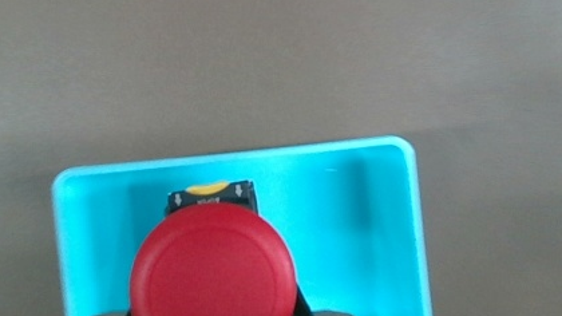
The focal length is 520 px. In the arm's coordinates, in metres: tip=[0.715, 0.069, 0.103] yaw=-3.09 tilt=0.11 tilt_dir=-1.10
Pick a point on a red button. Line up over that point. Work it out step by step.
Red button: pixel (213, 289)
Going straight down, the gripper lands at: (223, 290)
Offset right in the image: about 0.004 m
Offset up in the image: about 0.017 m
Image right, in the arm's axes = (cos(yaw), sin(yaw)) = (cos(-3.09), sin(-3.09)) = (-0.999, -0.052)
Image up, in the arm's axes = (-sin(yaw), cos(yaw)) = (0.052, -0.999)
Move = offset right * image right + offset up * image up = 0.004 * (-0.999, -0.052) + 0.017 * (0.052, -0.999) = (-0.003, -0.017) m
New position = tip + move = (0.715, 0.069) + (-0.003, -0.017) = (0.712, 0.052) m
Length of the move = sqrt((-0.003)^2 + (-0.017)^2) = 0.017 m
Lined up before moving (within 0.02 m)? 0.017 < 0.02, so yes
